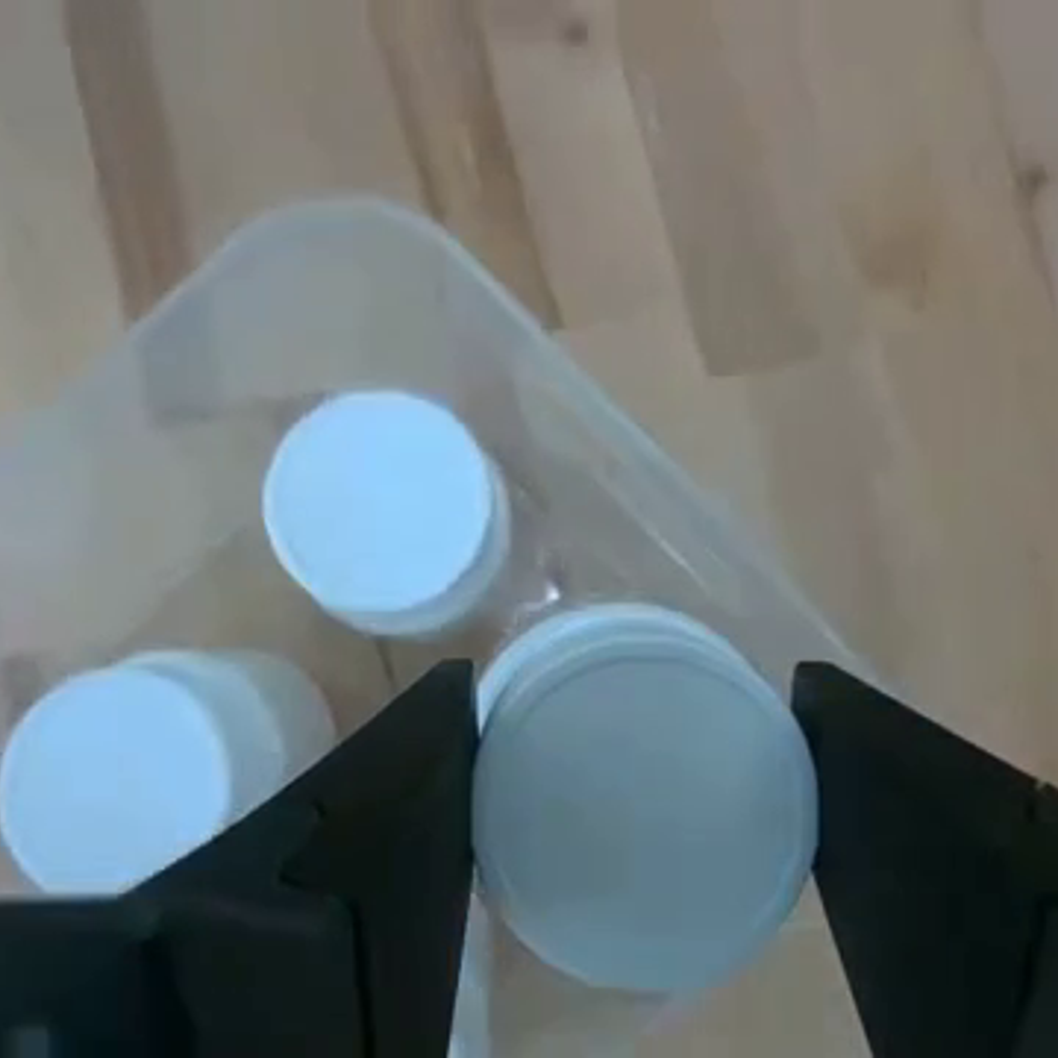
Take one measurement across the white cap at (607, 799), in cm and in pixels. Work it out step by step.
Real size: about 3.3 cm
Endpoints: (474, 799), (815, 799)
Size in the image = 815 - 474 = 341 px
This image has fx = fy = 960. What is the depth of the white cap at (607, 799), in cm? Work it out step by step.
Depth = focal length * real size / size in the image = 960 * 3.3 / 341 = 9.3 cm
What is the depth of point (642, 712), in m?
0.093
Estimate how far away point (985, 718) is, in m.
0.223
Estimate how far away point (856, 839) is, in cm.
8.6
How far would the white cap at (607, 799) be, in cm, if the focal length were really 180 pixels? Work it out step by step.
Depth = focal length * real size / size in the image = 180 * 3.3 / 341 = 1.7 cm
